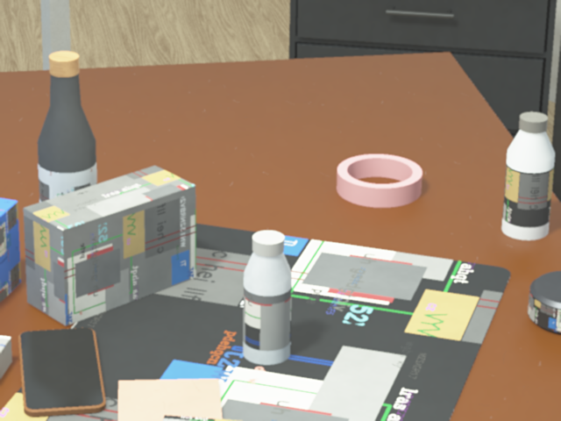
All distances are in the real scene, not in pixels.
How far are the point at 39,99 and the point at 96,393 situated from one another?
0.772 metres

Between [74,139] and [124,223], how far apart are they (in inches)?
4.36

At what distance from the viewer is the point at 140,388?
1788 millimetres

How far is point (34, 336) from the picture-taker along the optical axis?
1.871 m

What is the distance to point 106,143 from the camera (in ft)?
7.673

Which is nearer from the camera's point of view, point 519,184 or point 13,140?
point 519,184

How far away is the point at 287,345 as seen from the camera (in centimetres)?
184.8

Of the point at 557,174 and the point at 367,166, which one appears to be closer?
the point at 367,166

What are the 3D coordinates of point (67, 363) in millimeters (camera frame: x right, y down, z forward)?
(-201, 145, 1823)

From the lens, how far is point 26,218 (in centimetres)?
190.8

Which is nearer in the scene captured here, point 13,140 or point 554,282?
point 554,282

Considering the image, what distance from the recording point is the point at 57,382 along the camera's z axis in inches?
70.47

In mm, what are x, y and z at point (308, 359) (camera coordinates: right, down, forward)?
(27, 143, 1856)

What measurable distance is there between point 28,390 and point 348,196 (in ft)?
1.811

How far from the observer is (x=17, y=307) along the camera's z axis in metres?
1.947

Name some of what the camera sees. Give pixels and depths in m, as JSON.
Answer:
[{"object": "bottle", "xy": [529, 180], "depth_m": 2.081}, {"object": "box", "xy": [110, 244], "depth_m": 1.911}]

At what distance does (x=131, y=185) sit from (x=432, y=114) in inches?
23.65

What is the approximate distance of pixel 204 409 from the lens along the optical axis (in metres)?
1.757
